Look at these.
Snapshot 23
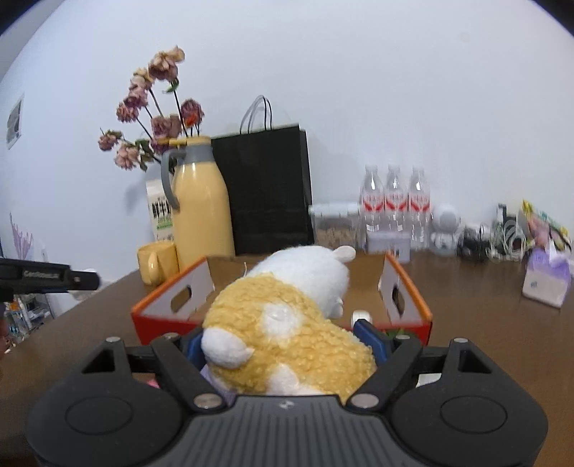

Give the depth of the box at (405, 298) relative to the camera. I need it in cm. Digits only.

30

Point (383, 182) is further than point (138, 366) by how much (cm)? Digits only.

57

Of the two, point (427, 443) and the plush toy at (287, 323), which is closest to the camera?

point (427, 443)

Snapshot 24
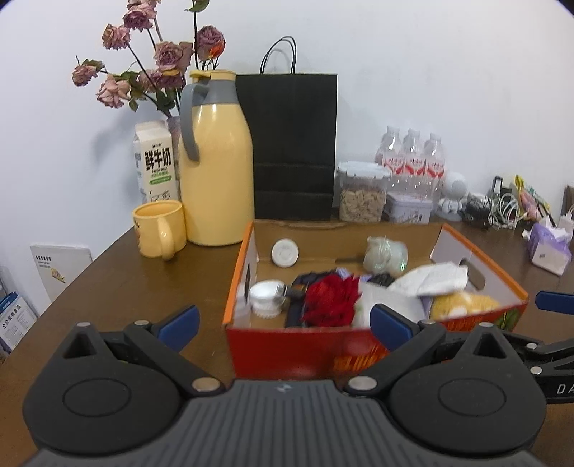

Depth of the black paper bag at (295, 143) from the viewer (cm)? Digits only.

54

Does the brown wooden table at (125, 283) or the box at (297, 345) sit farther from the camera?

brown wooden table

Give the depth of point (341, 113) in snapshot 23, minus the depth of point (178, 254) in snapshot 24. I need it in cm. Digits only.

19

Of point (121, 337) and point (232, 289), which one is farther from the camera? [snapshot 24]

point (232, 289)

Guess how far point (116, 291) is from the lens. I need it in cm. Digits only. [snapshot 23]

51

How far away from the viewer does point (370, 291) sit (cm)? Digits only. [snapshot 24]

23

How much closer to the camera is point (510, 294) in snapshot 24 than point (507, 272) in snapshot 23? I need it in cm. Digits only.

22

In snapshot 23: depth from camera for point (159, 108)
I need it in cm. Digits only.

72

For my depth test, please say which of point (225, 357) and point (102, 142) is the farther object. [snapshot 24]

point (102, 142)

